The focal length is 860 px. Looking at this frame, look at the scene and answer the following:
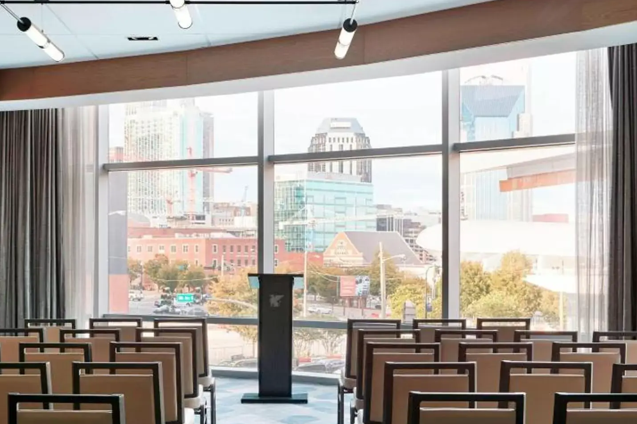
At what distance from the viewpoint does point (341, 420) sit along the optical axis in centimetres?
651

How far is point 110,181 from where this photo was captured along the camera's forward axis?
36.7 feet

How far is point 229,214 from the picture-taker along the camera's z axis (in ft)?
34.5

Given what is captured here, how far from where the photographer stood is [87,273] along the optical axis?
35.2 feet

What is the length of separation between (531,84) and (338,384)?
3725 millimetres

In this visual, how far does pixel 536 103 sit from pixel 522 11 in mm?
1794

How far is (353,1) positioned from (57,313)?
568 cm

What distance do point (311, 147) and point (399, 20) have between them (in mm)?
2506

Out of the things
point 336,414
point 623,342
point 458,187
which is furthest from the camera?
point 458,187

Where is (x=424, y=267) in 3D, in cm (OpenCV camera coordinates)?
(117, 62, 953)

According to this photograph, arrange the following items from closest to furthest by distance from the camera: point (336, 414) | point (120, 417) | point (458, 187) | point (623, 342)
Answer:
point (120, 417) → point (623, 342) → point (336, 414) → point (458, 187)

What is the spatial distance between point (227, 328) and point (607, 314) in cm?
454

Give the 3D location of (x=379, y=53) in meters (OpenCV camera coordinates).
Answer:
(0.57, -1.47, 8.11)

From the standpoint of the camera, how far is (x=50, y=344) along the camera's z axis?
184 inches

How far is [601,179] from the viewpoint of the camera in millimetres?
8111

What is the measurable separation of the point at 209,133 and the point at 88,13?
10.4 feet

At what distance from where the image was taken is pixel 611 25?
6.85m

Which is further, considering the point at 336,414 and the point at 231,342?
the point at 231,342

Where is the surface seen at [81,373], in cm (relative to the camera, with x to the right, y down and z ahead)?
(-108, 74, 384)

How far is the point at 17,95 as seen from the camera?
9737 mm

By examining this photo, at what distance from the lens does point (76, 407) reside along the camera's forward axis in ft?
10.9

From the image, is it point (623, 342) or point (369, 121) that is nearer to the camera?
point (623, 342)

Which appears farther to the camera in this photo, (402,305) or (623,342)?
(402,305)
